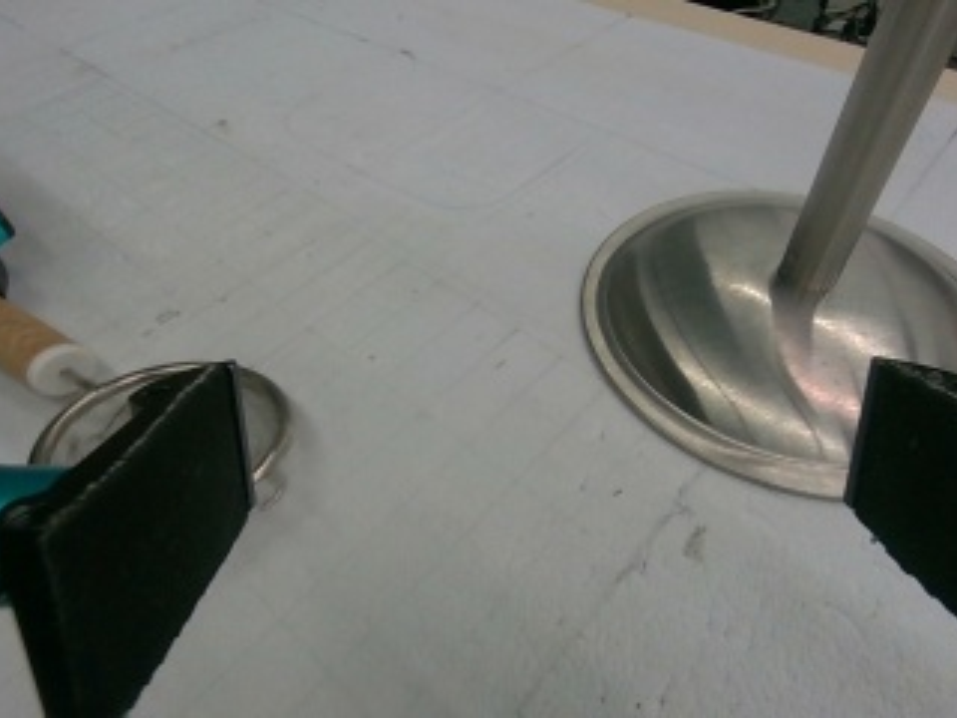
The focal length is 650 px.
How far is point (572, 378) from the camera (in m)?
0.216
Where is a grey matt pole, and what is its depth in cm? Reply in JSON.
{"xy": [904, 55], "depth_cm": 16.2}
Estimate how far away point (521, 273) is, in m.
0.252
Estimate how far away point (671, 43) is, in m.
0.385
